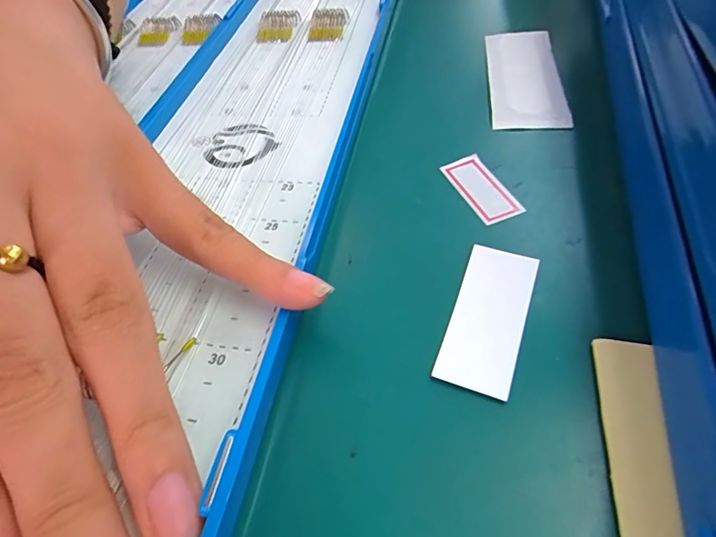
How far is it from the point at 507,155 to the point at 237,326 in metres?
0.116

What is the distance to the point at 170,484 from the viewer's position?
0.316 ft

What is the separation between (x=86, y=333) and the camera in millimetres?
100

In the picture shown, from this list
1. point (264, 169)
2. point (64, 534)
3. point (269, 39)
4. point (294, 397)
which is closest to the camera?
point (64, 534)

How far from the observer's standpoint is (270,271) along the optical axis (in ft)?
0.404

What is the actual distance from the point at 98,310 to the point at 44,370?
1.6cm

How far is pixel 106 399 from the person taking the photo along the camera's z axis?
0.326 ft

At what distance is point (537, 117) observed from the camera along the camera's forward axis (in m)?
0.186

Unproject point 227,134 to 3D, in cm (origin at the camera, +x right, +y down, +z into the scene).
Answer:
(-5.5, -5.7, 19.7)

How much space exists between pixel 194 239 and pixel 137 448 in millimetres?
55

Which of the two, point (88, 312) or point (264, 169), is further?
point (264, 169)

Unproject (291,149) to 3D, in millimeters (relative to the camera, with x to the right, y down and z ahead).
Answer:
(-26, -47, 185)

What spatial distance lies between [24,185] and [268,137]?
9.9 cm

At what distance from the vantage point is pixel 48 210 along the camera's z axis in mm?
109

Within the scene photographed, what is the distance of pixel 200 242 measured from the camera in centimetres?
12.8

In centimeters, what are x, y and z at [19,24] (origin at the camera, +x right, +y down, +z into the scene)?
(-10.8, -7.8, 14.9)

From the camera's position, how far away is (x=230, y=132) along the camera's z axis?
0.648 ft

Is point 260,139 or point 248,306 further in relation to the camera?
point 260,139

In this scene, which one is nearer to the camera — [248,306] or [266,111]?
[248,306]

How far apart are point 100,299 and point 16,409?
0.086 ft

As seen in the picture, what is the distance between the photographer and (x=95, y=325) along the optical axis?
0.332 feet

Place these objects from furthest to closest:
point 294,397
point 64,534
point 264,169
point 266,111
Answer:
point 266,111
point 264,169
point 294,397
point 64,534

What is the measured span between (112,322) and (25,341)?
1.6cm
